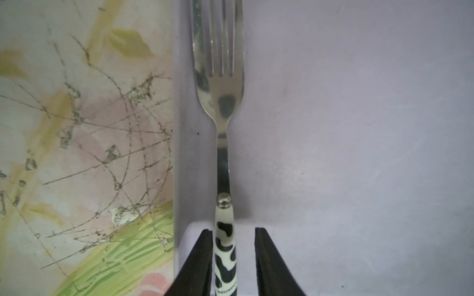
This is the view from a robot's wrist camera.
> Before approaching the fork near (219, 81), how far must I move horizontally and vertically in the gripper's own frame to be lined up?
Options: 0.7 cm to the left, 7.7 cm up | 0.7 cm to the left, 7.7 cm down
0.7 cm to the left, 7.7 cm up
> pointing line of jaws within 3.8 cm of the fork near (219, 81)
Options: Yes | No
No
